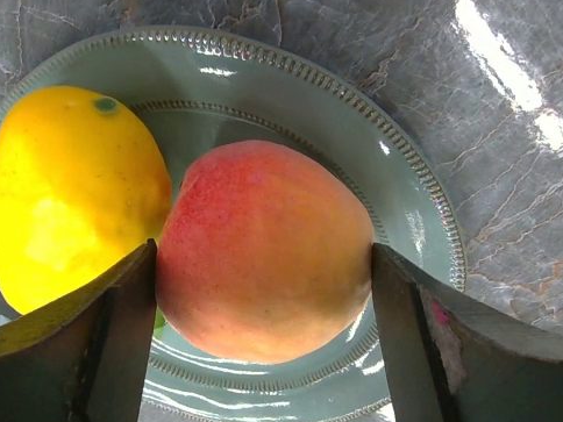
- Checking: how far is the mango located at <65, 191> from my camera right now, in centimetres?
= 13.3
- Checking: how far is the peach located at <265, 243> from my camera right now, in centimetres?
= 12.4
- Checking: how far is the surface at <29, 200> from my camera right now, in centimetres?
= 13.4
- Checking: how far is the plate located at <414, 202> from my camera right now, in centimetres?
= 16.7
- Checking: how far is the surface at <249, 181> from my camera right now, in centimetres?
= 13.0
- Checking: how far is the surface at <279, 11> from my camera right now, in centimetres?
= 15.6
